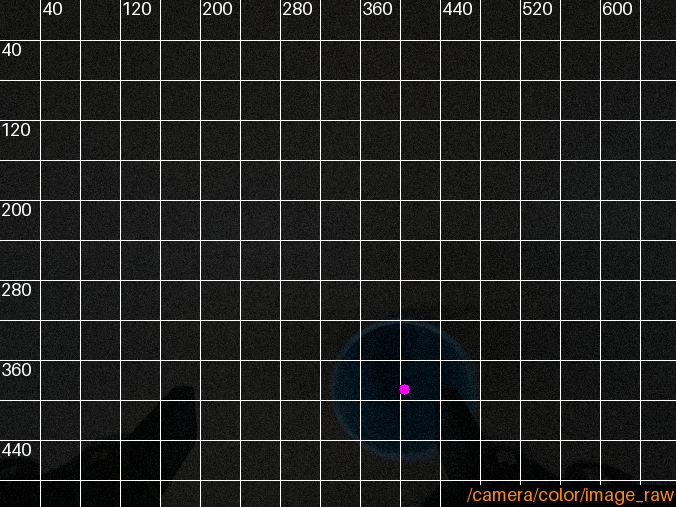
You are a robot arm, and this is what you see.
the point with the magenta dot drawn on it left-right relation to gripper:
right
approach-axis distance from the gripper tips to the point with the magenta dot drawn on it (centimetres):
14
